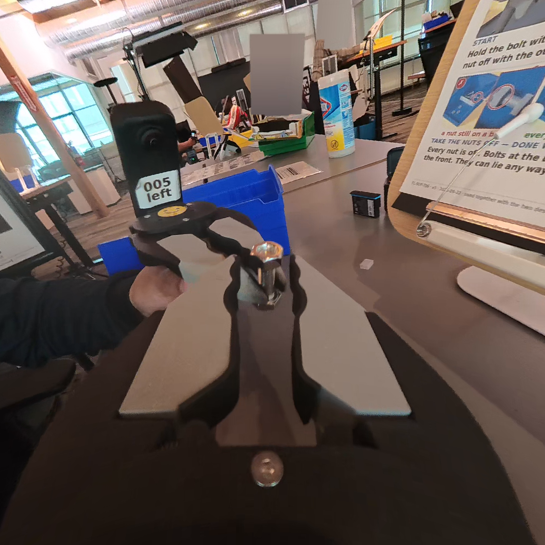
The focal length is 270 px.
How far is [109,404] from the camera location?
0.06 metres

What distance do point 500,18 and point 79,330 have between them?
494 mm

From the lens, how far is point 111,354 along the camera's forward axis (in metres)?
0.07

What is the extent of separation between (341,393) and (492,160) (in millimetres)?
220

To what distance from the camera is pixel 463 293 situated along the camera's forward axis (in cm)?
27.8

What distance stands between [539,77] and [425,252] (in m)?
0.20

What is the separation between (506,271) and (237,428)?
0.720 feet

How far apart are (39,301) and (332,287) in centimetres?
39.1

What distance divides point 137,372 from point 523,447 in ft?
0.73

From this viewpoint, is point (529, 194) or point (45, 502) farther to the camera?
point (529, 194)

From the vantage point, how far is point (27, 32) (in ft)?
14.56

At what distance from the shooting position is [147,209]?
0.812 feet

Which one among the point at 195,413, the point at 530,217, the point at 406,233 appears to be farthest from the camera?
the point at 406,233

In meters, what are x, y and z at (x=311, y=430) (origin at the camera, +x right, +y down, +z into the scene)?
(0.029, 0.120, 0.200)

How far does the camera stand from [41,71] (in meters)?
4.68

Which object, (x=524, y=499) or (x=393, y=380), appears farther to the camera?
(x=524, y=499)

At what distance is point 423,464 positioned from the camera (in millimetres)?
53

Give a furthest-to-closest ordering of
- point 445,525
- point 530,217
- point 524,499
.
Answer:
point 530,217 > point 524,499 > point 445,525

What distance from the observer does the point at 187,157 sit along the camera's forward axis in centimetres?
211.2

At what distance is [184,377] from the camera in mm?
69

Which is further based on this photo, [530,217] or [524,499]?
[530,217]

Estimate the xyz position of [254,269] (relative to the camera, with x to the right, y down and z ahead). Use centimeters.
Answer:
(-1.0, -0.1, 15.7)

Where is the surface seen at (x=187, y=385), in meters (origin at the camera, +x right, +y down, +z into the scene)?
(-0.022, 0.029, 0.067)
